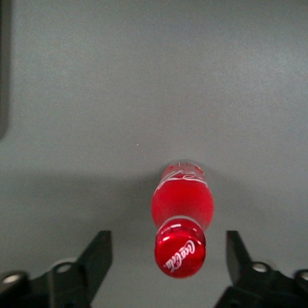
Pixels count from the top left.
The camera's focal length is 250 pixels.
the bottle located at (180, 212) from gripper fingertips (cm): 2
